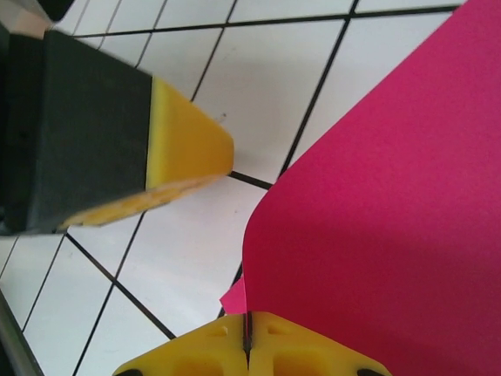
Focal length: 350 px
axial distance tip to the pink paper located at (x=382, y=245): 4 centimetres
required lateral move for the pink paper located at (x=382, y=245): right
